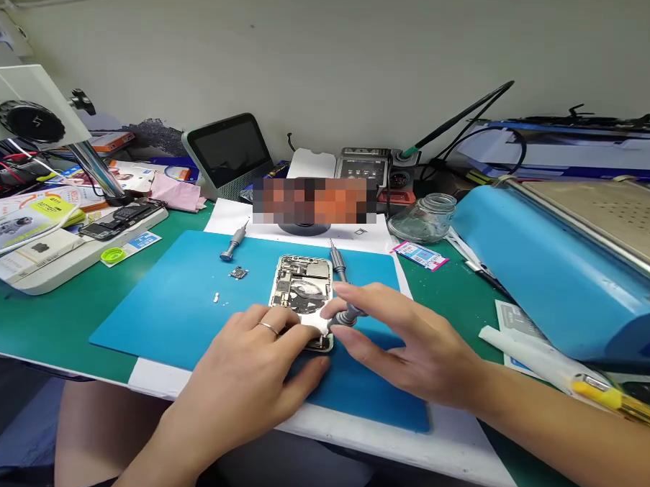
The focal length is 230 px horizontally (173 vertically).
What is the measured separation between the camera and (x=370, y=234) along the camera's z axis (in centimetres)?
39.7

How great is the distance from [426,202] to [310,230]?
0.162 meters

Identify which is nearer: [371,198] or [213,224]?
[213,224]

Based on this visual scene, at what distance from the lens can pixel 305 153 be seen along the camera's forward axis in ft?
1.449

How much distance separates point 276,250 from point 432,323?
0.691 ft

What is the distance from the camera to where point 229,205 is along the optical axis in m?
0.371

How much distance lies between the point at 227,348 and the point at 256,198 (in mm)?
283

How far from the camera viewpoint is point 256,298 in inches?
10.48

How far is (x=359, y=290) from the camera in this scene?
0.159 m

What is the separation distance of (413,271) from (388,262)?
0.106ft

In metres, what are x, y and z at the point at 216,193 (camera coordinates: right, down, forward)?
(-0.189, -0.119, 0.365)

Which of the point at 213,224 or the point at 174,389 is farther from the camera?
the point at 213,224

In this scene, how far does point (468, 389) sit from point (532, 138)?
51.4 cm

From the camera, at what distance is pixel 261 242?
33.8cm

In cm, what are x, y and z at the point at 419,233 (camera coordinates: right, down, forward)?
(13.8, -2.3, 41.2)

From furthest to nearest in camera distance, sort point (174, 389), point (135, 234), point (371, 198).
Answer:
point (371, 198)
point (135, 234)
point (174, 389)

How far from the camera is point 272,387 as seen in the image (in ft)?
0.547

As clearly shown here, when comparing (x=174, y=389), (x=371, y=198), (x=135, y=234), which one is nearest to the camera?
(x=174, y=389)

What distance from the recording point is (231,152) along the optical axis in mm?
712

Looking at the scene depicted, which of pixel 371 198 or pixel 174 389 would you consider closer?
pixel 174 389

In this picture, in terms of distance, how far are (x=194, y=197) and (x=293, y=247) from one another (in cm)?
21.5

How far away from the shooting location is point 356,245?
0.369 meters

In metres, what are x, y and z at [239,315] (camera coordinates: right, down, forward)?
(-0.081, 0.093, 0.210)
